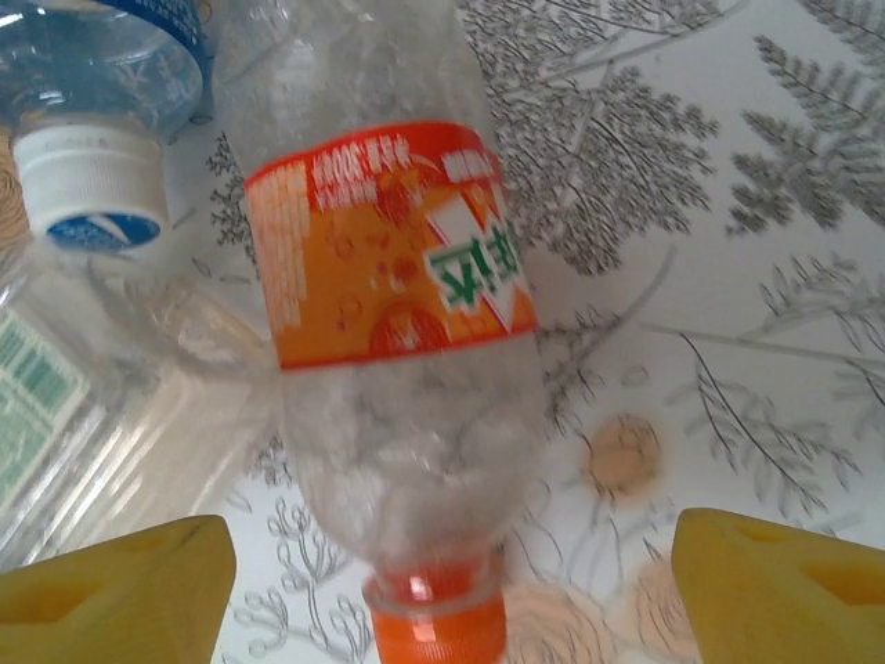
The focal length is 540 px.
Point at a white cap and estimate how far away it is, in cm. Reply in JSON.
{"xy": [90, 176], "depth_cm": 12.4}
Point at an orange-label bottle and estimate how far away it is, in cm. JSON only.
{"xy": [385, 248], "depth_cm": 9.6}
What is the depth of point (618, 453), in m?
0.138
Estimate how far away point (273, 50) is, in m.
0.104
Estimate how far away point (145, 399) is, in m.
0.161
